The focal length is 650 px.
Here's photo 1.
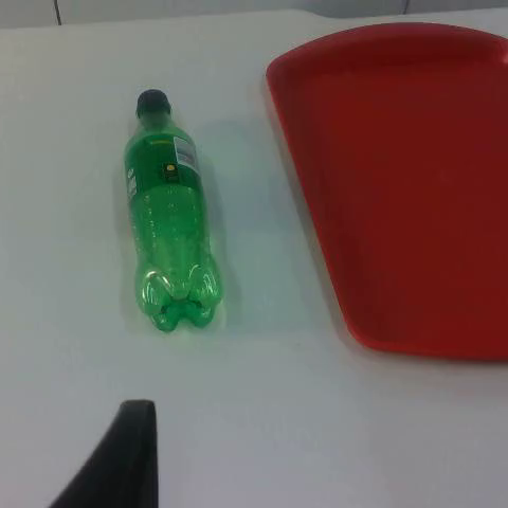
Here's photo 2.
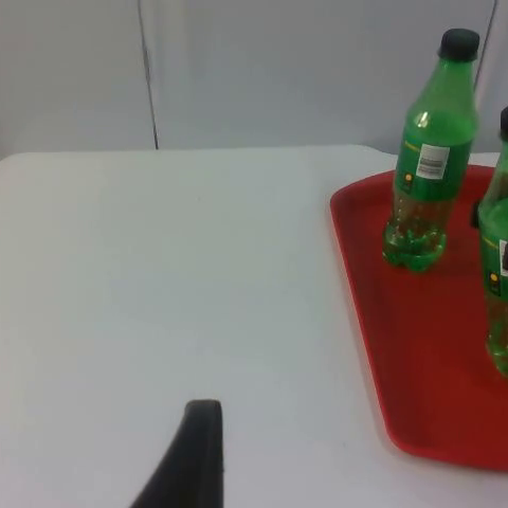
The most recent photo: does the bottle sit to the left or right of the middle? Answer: right
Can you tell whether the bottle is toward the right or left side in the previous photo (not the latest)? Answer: left
